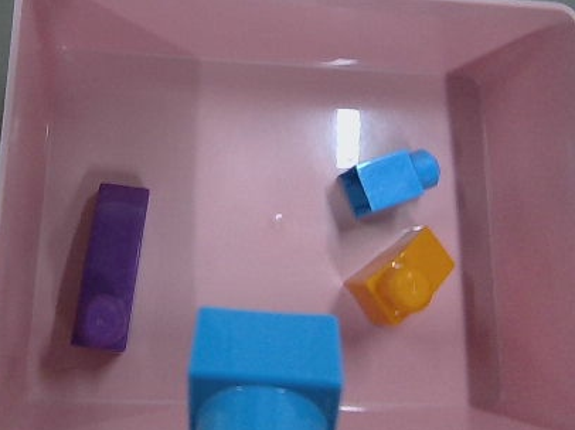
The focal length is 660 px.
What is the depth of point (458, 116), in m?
0.472
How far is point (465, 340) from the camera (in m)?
0.433
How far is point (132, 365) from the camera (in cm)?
40.4
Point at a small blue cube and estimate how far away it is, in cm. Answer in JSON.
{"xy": [394, 178], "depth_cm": 42.0}
